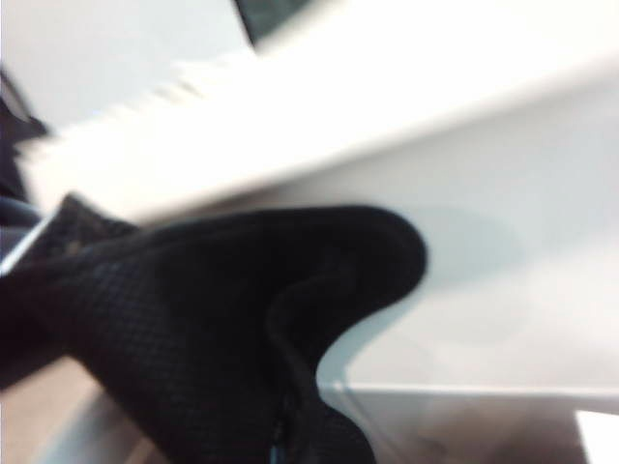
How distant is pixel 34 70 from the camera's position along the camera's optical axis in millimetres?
1034

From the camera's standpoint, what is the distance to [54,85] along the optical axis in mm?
1050

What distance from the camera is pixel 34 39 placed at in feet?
3.26

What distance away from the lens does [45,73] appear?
1.04 meters

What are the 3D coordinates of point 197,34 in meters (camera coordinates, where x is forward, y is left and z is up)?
(0.965, 0.256, 0.429)

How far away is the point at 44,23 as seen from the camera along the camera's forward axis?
97.4cm

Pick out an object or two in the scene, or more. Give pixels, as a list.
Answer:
- mask (221, 330)

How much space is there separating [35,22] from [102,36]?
14.9cm

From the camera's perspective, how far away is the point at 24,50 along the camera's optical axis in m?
1.01

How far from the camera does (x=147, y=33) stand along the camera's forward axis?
97.3 cm

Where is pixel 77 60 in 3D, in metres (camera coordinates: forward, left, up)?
(1.015, 0.545, 0.391)

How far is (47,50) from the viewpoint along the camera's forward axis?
1.01 meters
